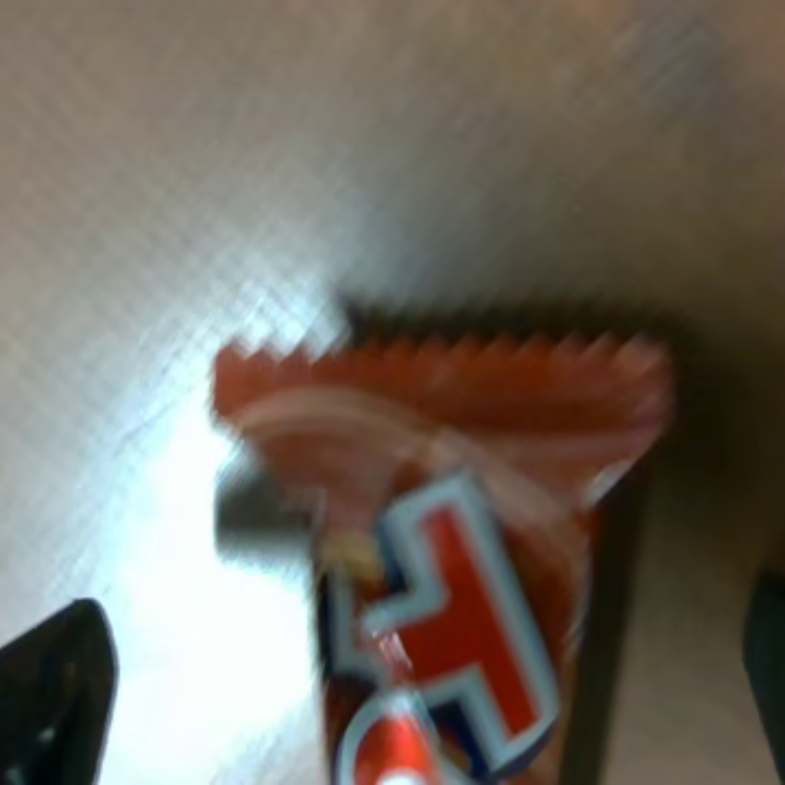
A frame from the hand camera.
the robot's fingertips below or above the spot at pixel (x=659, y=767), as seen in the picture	above
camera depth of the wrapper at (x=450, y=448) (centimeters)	9
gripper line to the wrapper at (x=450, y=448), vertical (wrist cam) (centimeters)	up by 3
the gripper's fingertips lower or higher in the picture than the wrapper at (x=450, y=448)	lower
